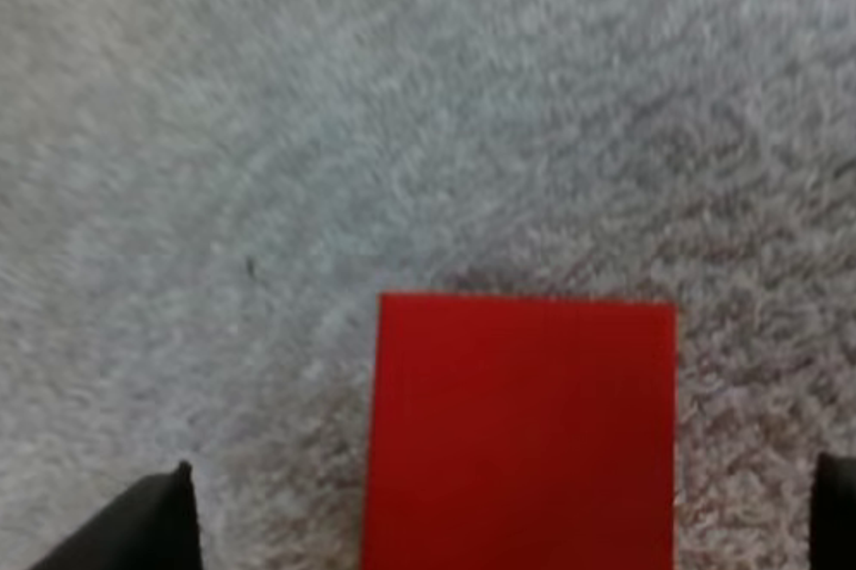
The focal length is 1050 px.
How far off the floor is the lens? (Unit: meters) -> 0.175
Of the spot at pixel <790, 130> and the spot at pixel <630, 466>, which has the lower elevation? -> spot at pixel <790, 130>
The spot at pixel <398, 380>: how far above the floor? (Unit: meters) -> 0.039
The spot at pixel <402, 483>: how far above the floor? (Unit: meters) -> 0.039
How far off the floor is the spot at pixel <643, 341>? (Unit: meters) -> 0.039
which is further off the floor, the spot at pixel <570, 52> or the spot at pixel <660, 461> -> spot at pixel <660, 461>
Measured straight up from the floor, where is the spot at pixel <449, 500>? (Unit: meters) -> 0.039
